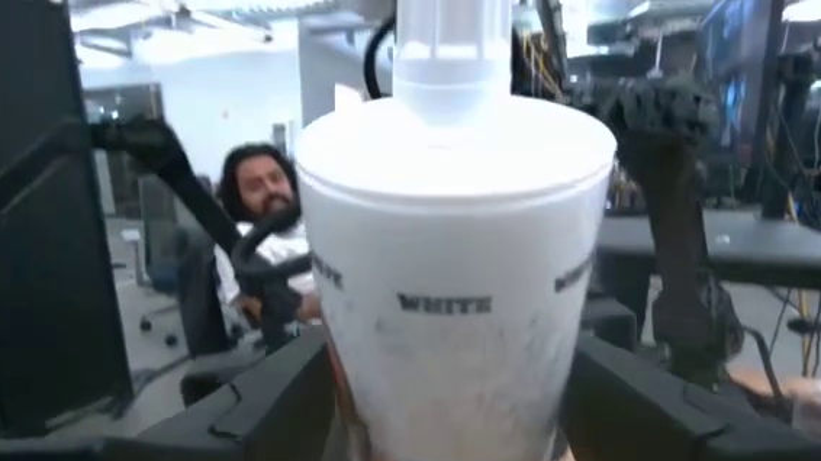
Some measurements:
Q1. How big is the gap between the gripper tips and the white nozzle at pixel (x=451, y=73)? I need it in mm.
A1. 62 mm

